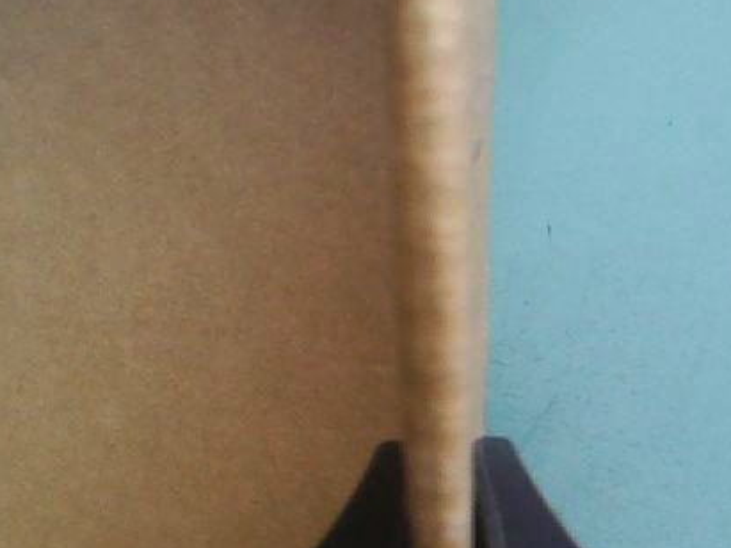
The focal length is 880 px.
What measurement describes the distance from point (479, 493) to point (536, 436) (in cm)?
32.2

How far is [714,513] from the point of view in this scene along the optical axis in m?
0.39

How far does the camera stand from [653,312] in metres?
0.42

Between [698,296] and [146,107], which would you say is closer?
[146,107]

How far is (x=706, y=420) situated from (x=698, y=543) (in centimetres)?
5.6

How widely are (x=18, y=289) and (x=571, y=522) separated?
11.71 inches

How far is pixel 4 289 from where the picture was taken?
0.17 metres

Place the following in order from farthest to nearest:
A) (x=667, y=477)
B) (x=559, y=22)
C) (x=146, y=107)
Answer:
(x=559, y=22) → (x=667, y=477) → (x=146, y=107)

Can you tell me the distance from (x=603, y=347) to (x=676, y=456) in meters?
0.06

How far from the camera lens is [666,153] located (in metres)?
0.45

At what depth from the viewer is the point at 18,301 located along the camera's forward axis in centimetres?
16.9

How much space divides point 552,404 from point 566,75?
183 mm

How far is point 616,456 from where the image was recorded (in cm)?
40.3

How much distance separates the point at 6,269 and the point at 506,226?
31.4 centimetres

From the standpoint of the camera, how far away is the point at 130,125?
0.16 meters

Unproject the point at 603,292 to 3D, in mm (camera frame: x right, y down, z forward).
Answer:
(119, 9, 430)

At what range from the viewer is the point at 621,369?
0.42 metres

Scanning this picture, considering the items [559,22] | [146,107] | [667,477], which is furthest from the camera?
[559,22]

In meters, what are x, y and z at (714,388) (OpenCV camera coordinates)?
(0.165, 0.055, 0.407)

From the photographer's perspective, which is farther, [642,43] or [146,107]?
[642,43]

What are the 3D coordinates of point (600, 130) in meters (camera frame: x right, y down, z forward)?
(0.125, -0.076, 0.460)

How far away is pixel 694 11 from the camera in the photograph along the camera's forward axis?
0.48 meters

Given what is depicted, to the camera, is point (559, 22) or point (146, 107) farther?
point (559, 22)
